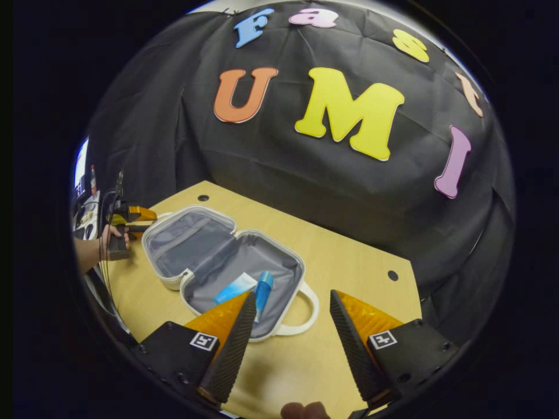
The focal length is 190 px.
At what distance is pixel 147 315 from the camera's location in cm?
27.6

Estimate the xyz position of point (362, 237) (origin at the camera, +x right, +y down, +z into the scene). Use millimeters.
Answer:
(362, 130, 771)

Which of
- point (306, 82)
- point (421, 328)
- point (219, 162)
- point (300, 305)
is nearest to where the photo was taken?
point (421, 328)

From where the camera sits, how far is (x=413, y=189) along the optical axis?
601 mm

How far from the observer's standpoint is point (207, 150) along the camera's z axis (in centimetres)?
77.8

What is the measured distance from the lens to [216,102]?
0.672 meters

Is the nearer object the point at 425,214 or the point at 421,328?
the point at 421,328

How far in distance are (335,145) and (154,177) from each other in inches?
31.67

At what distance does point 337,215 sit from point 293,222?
192 mm

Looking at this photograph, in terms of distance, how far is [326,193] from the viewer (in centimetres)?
75.3

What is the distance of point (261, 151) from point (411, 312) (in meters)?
0.871

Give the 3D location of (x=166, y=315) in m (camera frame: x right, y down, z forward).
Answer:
(-0.252, 0.250, 0.298)

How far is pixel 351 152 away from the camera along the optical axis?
65.1 centimetres

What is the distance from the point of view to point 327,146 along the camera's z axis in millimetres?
674

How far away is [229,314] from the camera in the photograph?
0.104 metres

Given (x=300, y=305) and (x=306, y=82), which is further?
(x=306, y=82)

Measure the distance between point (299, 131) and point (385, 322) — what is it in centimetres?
73.2

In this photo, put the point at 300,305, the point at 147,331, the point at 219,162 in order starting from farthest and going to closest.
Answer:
the point at 219,162, the point at 300,305, the point at 147,331

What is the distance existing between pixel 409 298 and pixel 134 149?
1277 mm

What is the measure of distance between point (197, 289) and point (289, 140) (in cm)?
65.2

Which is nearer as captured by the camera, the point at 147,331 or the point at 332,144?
the point at 147,331

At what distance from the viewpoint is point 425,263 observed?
688 millimetres

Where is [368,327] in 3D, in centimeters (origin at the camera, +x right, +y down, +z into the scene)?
(5.1, 7.5, 8.0)
